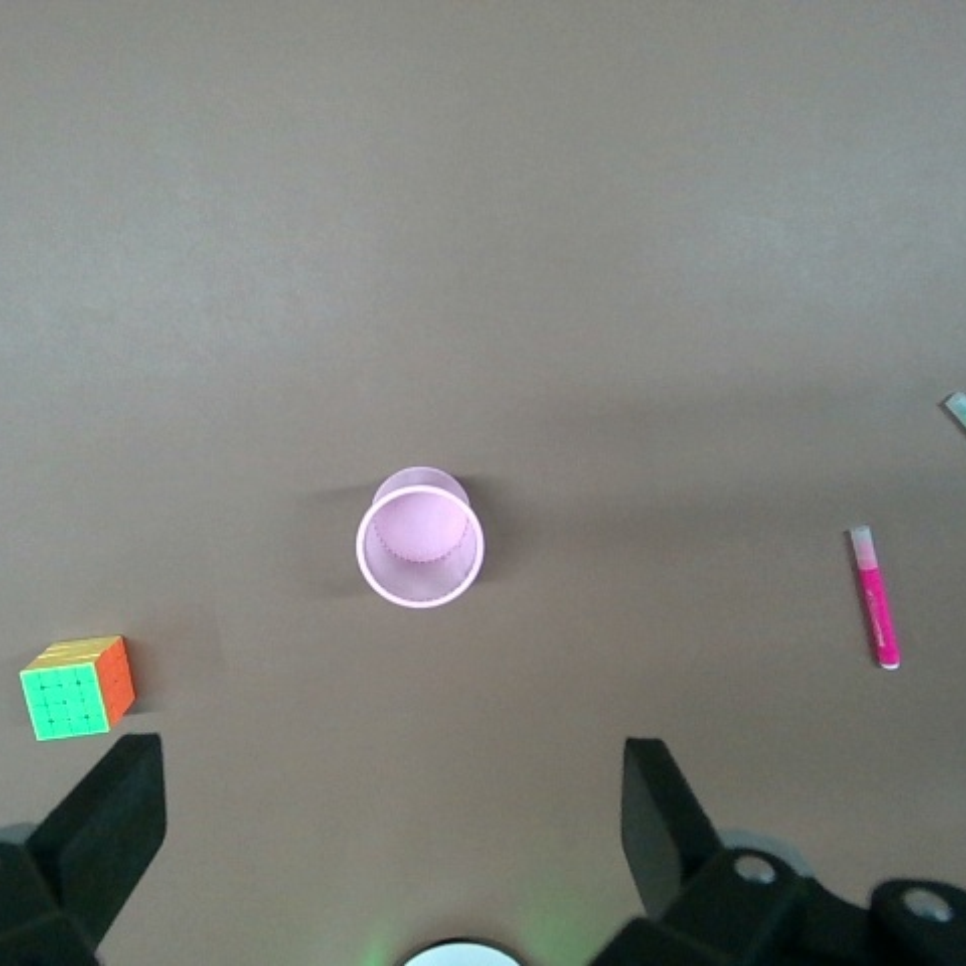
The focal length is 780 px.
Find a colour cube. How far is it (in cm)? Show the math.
Position in the image: (77, 685)
Edge pixels: (69, 640), (86, 733)
Apparent size = √((86 − 69)² + (733 − 640)²) = 95 px
Physical size ≈ 8.1 cm
Distance = focal length × physical size / apparent size = 780 × 8.1 / 95 = 66.5 cm
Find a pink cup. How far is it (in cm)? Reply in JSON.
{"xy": [421, 544], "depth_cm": 64.5}
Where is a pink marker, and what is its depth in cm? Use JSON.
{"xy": [868, 564], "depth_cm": 66.3}
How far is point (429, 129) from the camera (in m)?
0.593
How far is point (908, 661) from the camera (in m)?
0.687
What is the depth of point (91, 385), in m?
0.626
